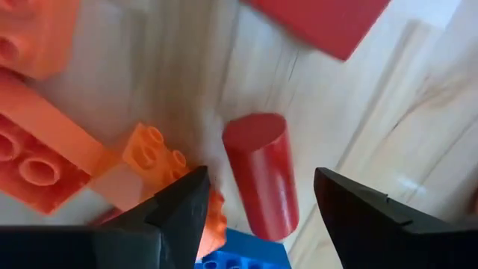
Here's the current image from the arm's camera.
**Question:** Determine how far the end effector tips are from the studded orange plastic block at <140, 167>.
**Answer:** 5.3 cm

**Question:** The gripper tips — how far from the red block at <331, 22>?
**Answer:** 6.7 cm

